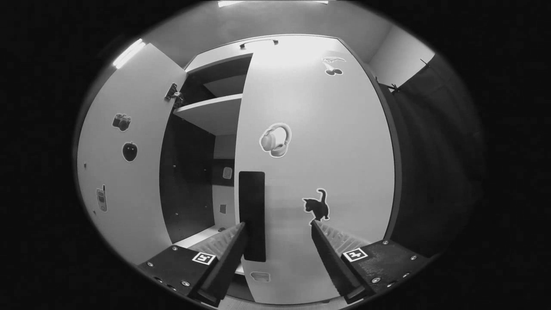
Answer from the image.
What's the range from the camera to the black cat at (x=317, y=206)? 15.8 cm
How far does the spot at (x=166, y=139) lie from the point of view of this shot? 28.8 cm
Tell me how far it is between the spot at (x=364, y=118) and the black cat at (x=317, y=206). 16.5 cm
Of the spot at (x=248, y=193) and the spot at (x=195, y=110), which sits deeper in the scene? The spot at (x=195, y=110)
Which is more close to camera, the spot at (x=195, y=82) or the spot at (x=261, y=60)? The spot at (x=261, y=60)
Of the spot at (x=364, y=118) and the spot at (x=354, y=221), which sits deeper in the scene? The spot at (x=364, y=118)
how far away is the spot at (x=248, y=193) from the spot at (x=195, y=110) 33.2 cm
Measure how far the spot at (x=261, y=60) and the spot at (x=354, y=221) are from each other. 37.2 cm
